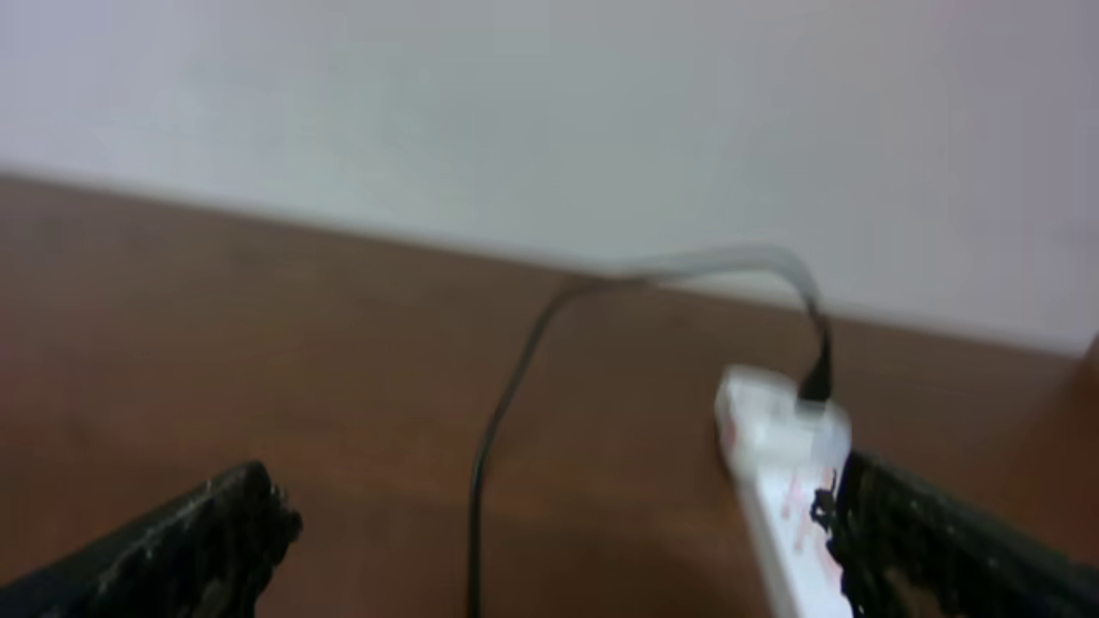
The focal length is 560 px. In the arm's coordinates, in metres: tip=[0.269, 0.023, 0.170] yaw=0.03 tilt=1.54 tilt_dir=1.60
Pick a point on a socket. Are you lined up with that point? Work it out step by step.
Socket: pixel (782, 486)
Going straight down, the gripper lands: below the picture
Offset right in the picture ≈ 0.154 m
Offset up in the picture ≈ 0.173 m
Picture right, in the arm's axes = (cos(yaw), sin(yaw)) = (cos(0.03), sin(0.03)) = (1.000, 0.030)
Picture up, in the arm's axes = (-sin(yaw), cos(yaw)) = (-0.030, 1.000)
Move = offset right × picture right + offset up × picture up = 0.154 × (1.000, 0.030) + 0.173 × (-0.030, 1.000) = (0.149, 0.178) m
New position = tip + move = (0.269, 0.023) + (0.149, 0.178) = (0.418, 0.201) m
Distance to move = √(0.149² + 0.178²) = 0.232 m
Lined up (within 0.02 m)? 0.232 ≥ 0.02, so no
